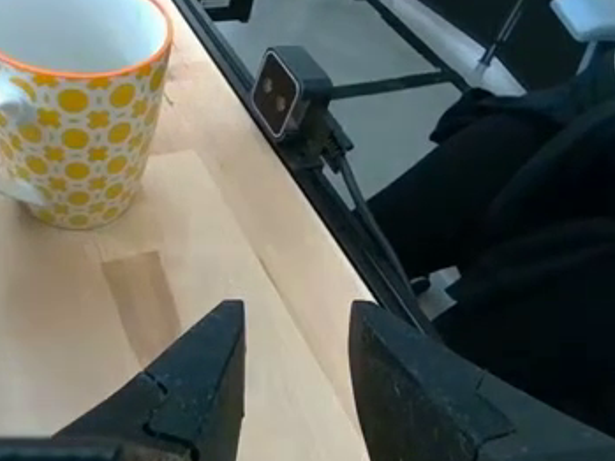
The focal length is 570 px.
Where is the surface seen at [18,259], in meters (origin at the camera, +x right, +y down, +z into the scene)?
(-0.144, 0.015, 0.271)

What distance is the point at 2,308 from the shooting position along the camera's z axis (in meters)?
0.252

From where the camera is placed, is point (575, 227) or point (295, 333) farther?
point (575, 227)

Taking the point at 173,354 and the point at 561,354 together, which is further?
the point at 561,354

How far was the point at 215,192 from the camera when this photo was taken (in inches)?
13.26

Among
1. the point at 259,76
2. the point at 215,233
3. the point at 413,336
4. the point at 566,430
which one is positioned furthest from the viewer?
the point at 259,76

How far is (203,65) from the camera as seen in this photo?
41.7 cm

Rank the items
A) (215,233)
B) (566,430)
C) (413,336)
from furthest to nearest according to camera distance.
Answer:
(215,233)
(413,336)
(566,430)

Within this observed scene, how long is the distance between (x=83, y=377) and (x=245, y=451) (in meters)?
0.078

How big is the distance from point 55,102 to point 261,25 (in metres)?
2.063

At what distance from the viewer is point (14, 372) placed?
0.771ft

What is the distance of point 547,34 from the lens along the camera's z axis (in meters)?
2.064

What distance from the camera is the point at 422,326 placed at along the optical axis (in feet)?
1.026

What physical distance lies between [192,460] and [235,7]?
0.815 meters

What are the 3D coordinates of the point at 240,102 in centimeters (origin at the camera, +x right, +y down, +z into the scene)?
(-4.8, -9.0, 40.0)

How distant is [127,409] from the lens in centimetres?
6.3

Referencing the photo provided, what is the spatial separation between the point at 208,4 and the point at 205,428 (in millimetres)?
791

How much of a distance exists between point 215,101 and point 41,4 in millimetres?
154

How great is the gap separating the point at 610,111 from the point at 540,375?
31.9 centimetres

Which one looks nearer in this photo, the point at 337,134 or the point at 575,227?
the point at 337,134

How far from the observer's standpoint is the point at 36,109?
224 mm

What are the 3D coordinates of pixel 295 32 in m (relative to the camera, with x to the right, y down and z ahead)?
(-0.052, -0.756, 2.178)

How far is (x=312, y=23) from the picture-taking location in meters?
2.252
